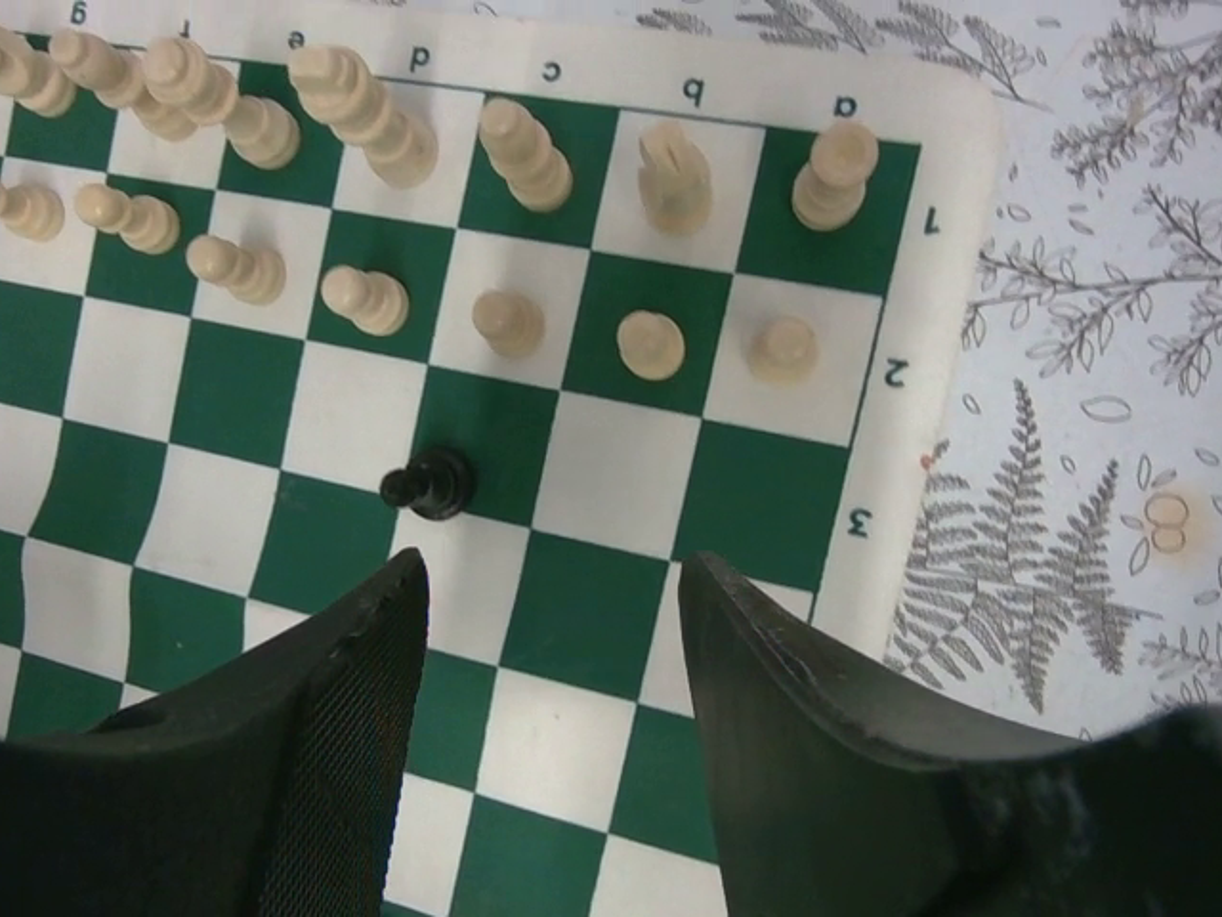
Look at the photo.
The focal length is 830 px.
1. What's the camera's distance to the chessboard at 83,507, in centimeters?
24.4 cm
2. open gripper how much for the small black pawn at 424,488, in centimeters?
1.8 cm
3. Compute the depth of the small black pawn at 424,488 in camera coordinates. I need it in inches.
7.9 in
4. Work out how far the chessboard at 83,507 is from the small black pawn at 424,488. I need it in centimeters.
11.8 cm
